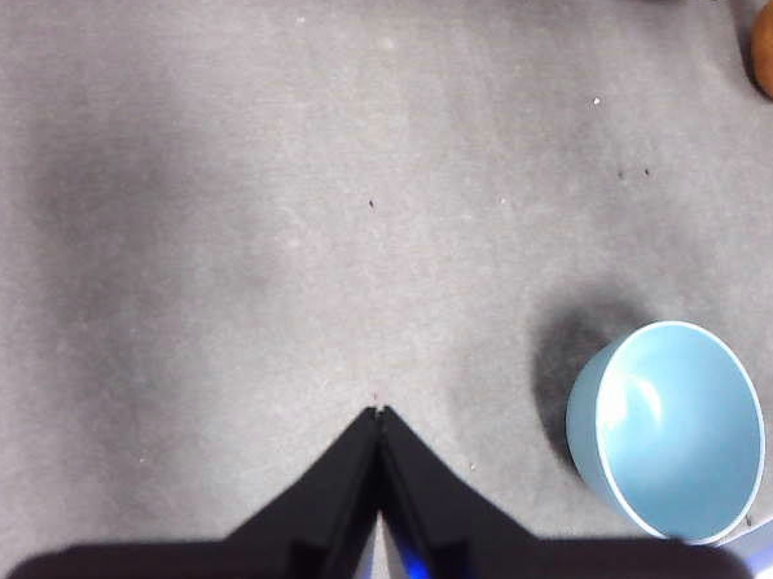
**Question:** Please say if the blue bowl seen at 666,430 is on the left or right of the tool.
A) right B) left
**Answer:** A) right

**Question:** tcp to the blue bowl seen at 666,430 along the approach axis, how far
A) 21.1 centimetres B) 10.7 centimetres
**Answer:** A) 21.1 centimetres

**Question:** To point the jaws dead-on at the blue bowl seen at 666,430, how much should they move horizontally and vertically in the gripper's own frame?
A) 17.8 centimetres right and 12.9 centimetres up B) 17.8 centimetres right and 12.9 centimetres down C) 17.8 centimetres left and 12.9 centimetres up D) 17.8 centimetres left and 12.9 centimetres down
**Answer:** B) 17.8 centimetres right and 12.9 centimetres down

